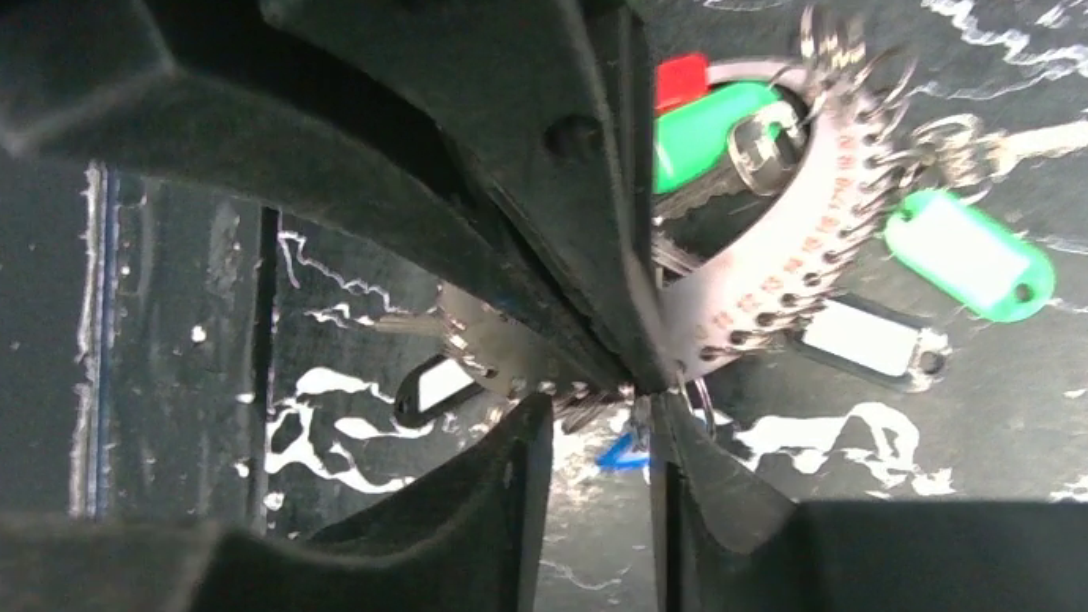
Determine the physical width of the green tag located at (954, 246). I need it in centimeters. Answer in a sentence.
The true width of the green tag located at (954, 246) is 2.4 cm.
